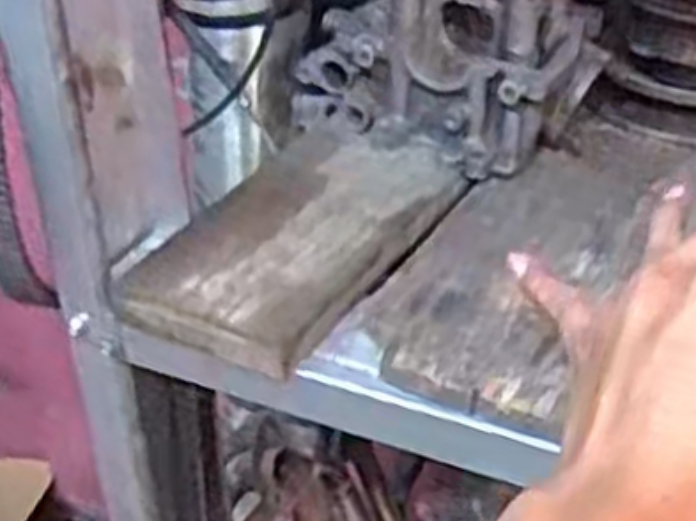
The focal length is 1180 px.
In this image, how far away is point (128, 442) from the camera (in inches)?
26.40

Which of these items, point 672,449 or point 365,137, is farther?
point 365,137

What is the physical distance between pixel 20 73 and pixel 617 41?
1.261ft

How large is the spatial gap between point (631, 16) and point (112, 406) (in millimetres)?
390

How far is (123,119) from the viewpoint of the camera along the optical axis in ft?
2.07

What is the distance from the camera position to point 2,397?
5.674ft

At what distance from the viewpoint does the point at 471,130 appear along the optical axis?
0.69 meters

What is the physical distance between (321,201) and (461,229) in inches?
3.16

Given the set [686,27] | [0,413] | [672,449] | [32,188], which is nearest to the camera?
[672,449]

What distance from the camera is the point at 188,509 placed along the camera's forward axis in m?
0.73

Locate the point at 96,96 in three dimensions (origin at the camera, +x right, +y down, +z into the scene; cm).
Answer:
(-12.4, -8.1, 61.0)

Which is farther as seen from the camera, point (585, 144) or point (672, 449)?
point (585, 144)

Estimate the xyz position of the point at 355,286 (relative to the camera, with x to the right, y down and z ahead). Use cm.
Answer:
(0.4, 1.3, 61.2)

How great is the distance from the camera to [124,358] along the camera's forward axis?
2.079 ft

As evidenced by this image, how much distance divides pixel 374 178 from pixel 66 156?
19.0 centimetres

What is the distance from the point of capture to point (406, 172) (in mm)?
701

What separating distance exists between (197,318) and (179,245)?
0.06 meters

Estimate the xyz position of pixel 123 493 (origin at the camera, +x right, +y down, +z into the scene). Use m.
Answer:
(-0.128, 0.134, 0.691)

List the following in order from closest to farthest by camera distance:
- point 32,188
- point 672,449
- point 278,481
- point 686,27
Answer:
point 672,449
point 32,188
point 686,27
point 278,481

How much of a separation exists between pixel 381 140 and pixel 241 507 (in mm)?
334

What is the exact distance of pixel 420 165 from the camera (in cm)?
70.6

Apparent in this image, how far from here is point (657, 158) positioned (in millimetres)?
735

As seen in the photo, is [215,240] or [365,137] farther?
[365,137]
